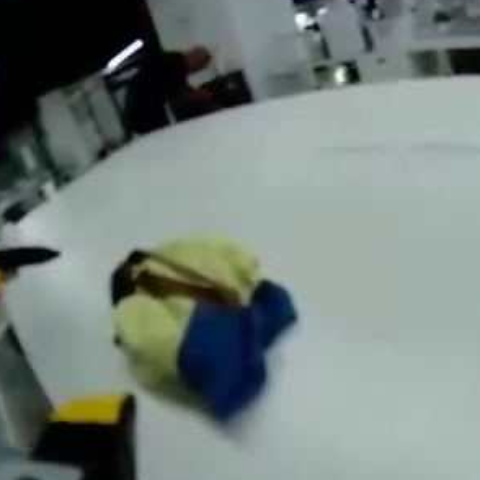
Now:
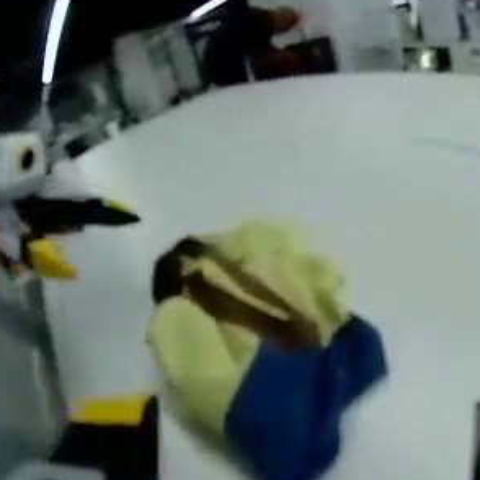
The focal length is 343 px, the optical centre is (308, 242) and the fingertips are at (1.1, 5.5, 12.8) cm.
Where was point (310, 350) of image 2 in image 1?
[233, 308]
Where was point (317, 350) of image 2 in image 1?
[239, 307]
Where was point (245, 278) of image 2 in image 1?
[180, 268]
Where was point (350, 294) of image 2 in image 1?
[265, 273]
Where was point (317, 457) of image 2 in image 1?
[248, 379]
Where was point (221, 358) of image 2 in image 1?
[167, 321]
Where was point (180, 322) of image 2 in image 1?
[134, 308]
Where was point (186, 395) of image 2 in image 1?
[145, 356]
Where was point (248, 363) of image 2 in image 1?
[188, 320]
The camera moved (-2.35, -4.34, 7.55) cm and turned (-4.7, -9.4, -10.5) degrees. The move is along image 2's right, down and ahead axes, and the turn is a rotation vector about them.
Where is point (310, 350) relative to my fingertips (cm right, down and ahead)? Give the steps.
In image 1: (233, 308)
Lens distortion: small
With the camera's turn undone = (233, 308) rotated by (4.7, 9.4, 10.5) degrees = (283, 269)
Shift in y = 269 - 350 = -81 px
Pixels from centre = 269 - 242 = 27 px
Depth = (focal length * move down - pixels from centre * move ahead) / shift = (343 * (-4.34) - 27 * 7.55) / (-81) = (-1488.62 - 203.85) / (-81) = -1692.47 / (-81) = 20.9 cm
Right of the camera ~ 0.1 cm
Down from the camera ~ 6.8 cm
From the fingertips = (right, down, depth) - fingertips = (0.1, 6.8, 20.9) - (1.1, 5.5, 12.8) = (-1.0, 1.3, 8.1) cm
If I closed now, would that point be between the fingertips? no
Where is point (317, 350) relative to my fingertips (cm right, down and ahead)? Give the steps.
In image 1: (239, 307)
Lens distortion: small
With the camera's turn undone = (239, 307) rotated by (4.7, 9.4, 10.5) degrees = (289, 269)
Shift in y = 269 - 350 = -81 px
Pixels from centre = 269 - 242 = 27 px
Depth = (focal length * move down - pixels from centre * move ahead) / shift = (343 * (-4.34) - 27 * 7.55) / (-81) = (-1488.62 - 203.85) / (-81) = -1692.47 / (-81) = 20.9 cm
Right of the camera ~ 0.5 cm
Down from the camera ~ 6.8 cm
From the fingertips = (right, down, depth) - fingertips = (0.5, 6.8, 20.9) - (1.1, 5.5, 12.8) = (-0.6, 1.3, 8.1) cm
If I closed now, would that point be between the fingertips? no
